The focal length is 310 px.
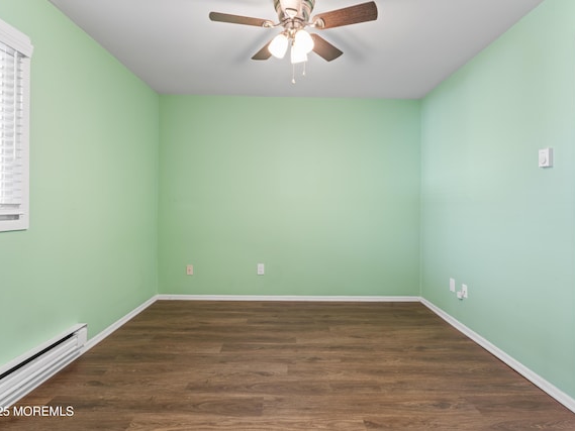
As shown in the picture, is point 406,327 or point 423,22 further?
point 406,327

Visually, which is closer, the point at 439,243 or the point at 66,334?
the point at 66,334

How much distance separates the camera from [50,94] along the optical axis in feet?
6.74

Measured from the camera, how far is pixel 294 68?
9.33 ft

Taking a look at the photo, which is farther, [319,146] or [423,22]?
[319,146]

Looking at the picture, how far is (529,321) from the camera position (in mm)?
2003

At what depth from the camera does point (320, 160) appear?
3662mm

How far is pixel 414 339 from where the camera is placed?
2592 mm

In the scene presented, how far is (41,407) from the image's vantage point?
68.3 inches

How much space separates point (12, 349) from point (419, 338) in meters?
2.78

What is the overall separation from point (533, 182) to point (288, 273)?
2481 mm

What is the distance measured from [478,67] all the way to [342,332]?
2507 mm

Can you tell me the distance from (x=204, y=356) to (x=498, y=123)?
277cm

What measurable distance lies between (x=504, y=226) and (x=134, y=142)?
10.9 feet

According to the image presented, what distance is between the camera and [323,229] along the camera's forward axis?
3683 millimetres

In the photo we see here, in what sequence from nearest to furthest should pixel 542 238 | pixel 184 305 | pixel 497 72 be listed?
pixel 542 238 < pixel 497 72 < pixel 184 305

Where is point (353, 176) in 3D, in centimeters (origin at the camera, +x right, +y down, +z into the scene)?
(77, -46, 367)

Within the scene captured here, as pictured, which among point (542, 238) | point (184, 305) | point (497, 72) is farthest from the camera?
point (184, 305)

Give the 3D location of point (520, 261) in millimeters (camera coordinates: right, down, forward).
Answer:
(1578, 314, 2083)

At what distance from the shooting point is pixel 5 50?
1729 mm

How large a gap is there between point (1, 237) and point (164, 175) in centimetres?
204

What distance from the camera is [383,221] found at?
368 cm

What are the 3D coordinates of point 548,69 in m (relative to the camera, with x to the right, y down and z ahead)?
(1.56, -0.87, 1.84)
